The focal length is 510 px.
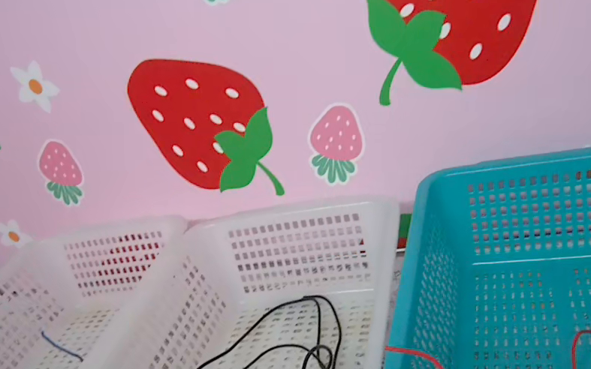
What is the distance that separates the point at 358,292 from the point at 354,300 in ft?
0.043

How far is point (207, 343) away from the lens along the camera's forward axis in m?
0.573

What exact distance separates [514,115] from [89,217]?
1.992 ft

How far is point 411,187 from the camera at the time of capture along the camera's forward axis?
616mm

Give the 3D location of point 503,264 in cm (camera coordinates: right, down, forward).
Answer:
(23.3, 8.3, 53.8)

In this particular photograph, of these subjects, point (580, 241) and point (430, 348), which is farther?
point (580, 241)

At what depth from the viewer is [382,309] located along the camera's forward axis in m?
0.393

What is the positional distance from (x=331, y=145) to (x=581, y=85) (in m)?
0.279

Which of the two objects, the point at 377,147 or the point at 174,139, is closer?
the point at 377,147

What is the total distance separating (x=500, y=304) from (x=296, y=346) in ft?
0.705

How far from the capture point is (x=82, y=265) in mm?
730

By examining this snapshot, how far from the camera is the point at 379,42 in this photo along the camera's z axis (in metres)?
0.547

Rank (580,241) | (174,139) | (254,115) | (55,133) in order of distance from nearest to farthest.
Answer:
(580,241) → (254,115) → (174,139) → (55,133)

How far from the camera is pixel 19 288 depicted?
697 mm

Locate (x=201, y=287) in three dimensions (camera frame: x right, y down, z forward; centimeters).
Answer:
(-10.7, 11.5, 59.7)

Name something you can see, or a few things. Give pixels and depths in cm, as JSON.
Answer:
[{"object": "teal basket", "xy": [560, 193], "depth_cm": 49.9}]

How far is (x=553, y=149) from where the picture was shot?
0.545m

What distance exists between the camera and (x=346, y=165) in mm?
625
